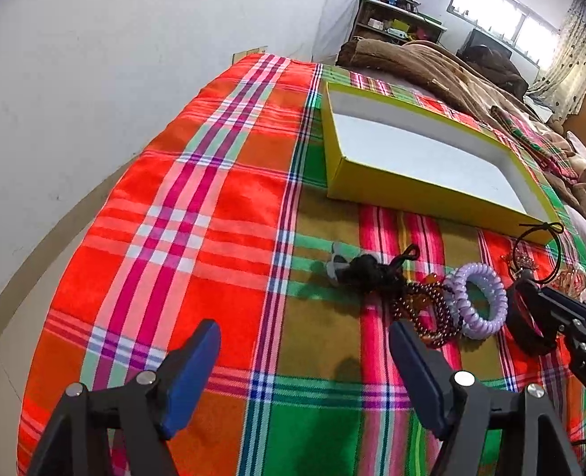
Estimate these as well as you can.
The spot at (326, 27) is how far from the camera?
That's 142.7 centimeters.
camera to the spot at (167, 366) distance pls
Around 7.7 centimeters.
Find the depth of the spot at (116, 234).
I'd estimate 14.1 centimeters.
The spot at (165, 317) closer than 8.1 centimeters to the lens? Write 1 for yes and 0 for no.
0
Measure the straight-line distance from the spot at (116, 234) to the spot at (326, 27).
It's about 193.8 centimeters.
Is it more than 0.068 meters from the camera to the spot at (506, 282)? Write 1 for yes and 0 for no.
1
